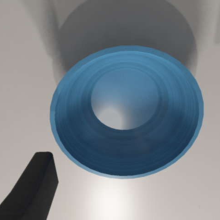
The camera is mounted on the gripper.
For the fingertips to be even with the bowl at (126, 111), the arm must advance 67 millimetres.
